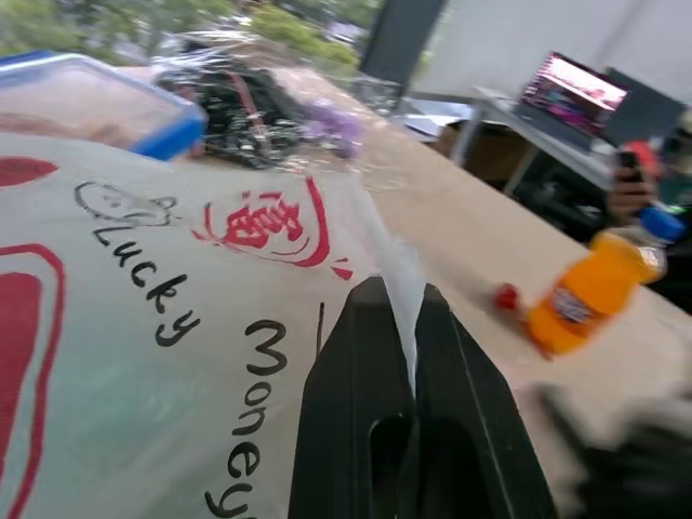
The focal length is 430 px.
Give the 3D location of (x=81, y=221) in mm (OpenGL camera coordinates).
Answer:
(-73, 11, -117)

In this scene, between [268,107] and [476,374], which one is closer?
[476,374]

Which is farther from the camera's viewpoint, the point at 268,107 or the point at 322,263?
the point at 268,107

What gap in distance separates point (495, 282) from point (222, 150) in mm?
324

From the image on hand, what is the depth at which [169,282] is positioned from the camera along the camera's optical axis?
104mm

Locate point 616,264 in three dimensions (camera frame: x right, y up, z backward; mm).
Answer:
(230, -4, -358)

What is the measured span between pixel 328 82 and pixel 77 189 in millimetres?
550

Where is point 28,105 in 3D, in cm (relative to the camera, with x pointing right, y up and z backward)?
(-22.5, 11.0, -29.8)

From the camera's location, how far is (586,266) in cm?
37.3

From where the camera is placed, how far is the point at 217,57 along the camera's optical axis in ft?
1.570

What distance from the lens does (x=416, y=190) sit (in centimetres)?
57.2

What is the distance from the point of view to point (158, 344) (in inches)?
3.71

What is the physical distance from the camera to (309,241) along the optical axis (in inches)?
5.00

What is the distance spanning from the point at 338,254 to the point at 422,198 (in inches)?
17.92

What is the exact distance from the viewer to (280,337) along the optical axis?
0.091 m

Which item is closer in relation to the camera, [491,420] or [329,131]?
[491,420]

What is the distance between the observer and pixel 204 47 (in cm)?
50.0

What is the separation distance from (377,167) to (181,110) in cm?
27.8

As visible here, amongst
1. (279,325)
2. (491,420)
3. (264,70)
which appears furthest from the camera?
(264,70)

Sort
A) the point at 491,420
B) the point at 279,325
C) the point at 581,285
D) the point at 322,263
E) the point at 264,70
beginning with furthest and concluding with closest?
the point at 264,70 → the point at 581,285 → the point at 322,263 → the point at 279,325 → the point at 491,420

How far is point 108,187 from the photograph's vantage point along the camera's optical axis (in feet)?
0.403
